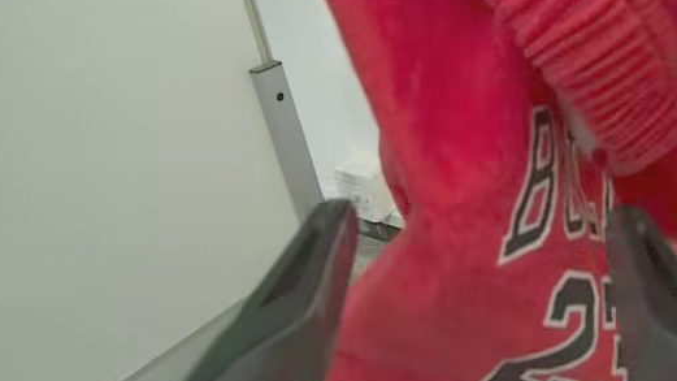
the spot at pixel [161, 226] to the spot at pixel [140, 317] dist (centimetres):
11.1
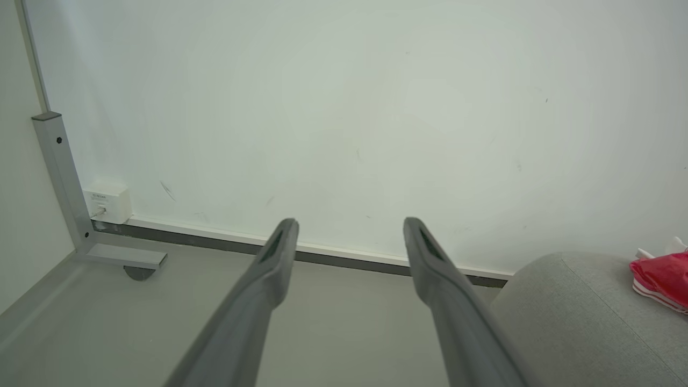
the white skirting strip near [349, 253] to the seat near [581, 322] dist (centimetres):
54.4
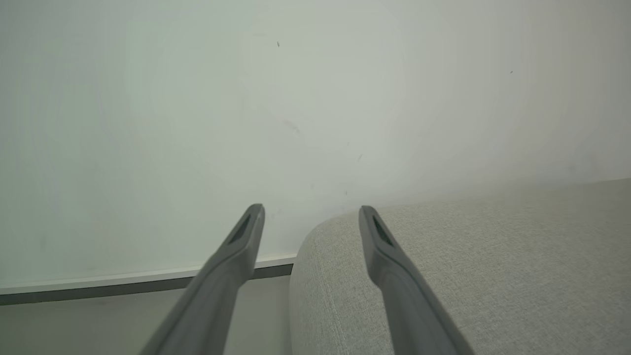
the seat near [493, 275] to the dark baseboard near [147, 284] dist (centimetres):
78.3
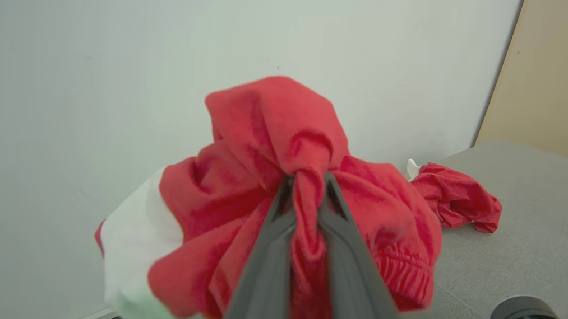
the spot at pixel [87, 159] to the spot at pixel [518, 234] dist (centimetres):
82.3
